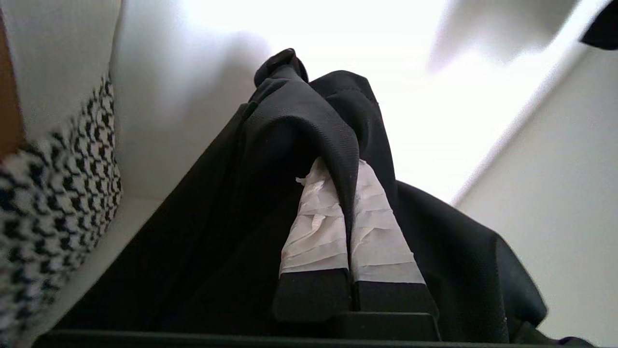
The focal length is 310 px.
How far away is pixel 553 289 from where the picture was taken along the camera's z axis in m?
0.458

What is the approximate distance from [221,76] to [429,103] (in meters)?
0.293

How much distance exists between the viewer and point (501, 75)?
43.2cm

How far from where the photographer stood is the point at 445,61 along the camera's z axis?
0.419m

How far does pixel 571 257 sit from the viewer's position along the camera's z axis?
439mm

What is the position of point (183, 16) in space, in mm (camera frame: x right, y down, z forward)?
(-156, -193, 374)

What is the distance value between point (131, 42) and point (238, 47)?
0.131 meters

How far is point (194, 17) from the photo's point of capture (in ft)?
1.231

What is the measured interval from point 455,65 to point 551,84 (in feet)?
0.461

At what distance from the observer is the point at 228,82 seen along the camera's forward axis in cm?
42.2

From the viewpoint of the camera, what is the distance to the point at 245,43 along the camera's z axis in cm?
39.4

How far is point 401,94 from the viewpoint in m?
0.445

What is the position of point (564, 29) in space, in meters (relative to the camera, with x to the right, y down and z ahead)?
(0.315, -0.187, 0.396)

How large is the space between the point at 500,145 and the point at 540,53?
0.140 metres

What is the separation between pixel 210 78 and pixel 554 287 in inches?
22.37

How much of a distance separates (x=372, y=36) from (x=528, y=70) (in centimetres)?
22.4

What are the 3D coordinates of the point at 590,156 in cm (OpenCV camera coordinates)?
(37.7, -2.8, 42.8)

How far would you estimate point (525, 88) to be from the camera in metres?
0.444
